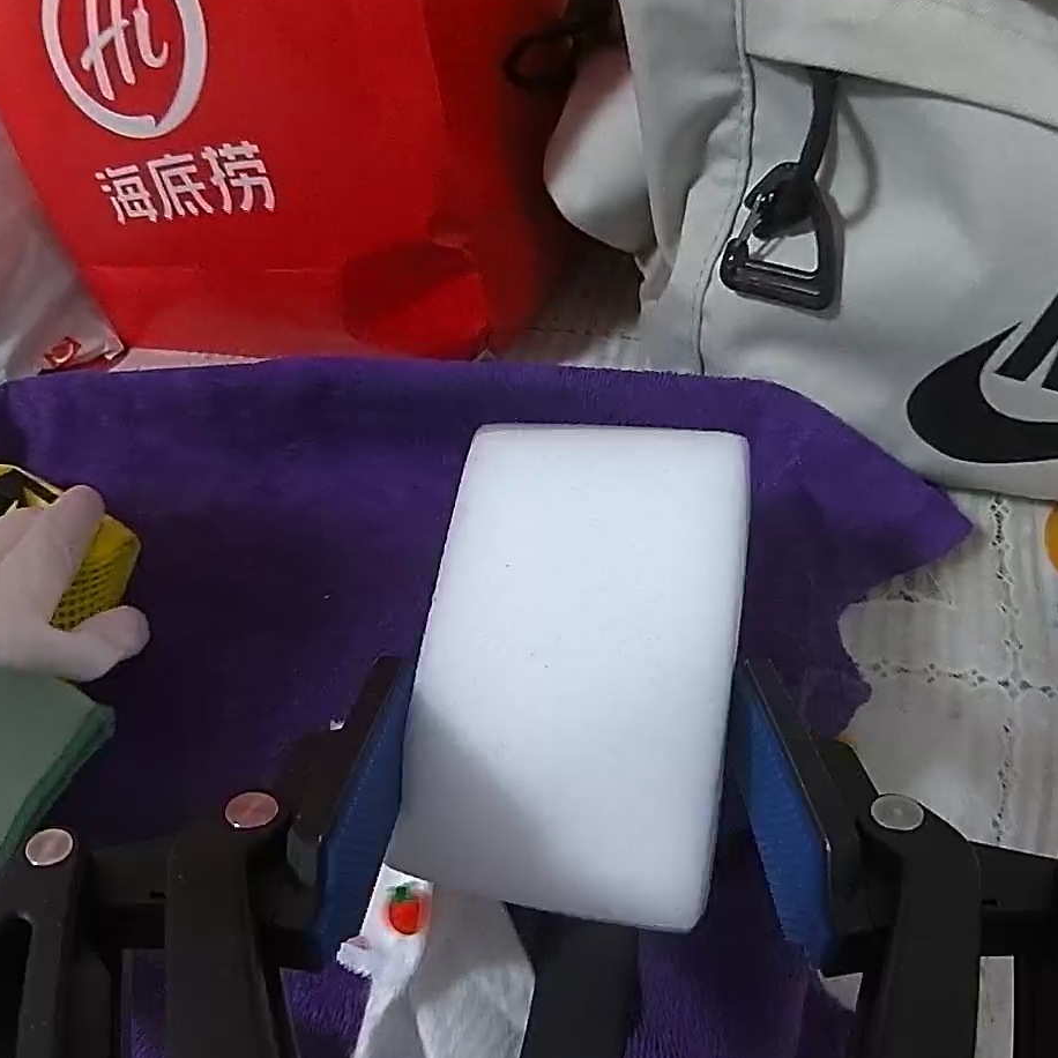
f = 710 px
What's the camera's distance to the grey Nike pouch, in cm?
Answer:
I'd estimate 14.3cm.
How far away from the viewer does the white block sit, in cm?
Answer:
Depth: 10.7cm.
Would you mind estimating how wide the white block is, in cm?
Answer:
Approximately 4.9cm.
